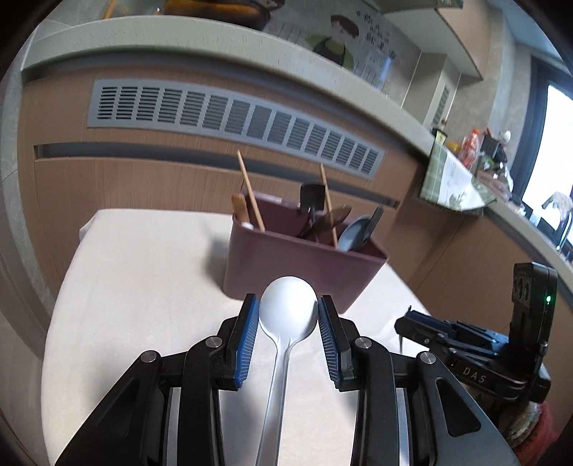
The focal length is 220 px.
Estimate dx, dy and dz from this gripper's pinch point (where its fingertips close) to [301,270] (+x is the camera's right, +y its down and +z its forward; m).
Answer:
(0.015, -0.004, 0.109)

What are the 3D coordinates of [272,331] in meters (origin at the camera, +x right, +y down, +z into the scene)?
(-0.008, 0.047, 0.112)

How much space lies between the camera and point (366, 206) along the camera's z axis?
0.53 metres

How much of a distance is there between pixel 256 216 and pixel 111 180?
276 mm

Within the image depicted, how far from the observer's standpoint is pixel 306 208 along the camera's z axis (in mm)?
277

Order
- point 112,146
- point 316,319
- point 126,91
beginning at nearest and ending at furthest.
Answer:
point 316,319 → point 126,91 → point 112,146

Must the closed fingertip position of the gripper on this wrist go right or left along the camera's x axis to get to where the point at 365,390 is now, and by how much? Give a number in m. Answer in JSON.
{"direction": "right", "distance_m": 0.025}

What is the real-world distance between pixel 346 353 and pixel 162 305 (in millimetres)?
213

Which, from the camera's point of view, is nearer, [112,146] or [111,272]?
[111,272]

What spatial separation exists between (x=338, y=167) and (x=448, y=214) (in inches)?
25.25

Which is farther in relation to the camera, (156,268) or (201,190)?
(201,190)

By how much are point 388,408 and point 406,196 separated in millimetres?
636

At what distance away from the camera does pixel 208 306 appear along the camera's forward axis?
0.774ft

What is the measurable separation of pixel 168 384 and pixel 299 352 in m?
0.19

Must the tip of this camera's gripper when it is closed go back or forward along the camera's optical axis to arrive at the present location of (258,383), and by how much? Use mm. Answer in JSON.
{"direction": "forward", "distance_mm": 50}

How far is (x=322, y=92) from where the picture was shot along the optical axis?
0.32 meters

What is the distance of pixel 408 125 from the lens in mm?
392

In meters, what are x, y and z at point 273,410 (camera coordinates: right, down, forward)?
(-0.005, 0.066, 0.069)

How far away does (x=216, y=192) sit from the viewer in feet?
1.23

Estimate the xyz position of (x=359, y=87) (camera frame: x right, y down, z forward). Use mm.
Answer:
(130, -280, 311)

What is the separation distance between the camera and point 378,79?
832 millimetres

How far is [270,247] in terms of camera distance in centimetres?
21.7

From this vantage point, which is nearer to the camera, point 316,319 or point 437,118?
point 316,319

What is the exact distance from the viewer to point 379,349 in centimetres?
7.2

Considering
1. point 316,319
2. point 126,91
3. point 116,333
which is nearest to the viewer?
point 316,319

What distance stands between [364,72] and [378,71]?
9.2 cm

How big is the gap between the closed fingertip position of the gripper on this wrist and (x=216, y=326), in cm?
13.0
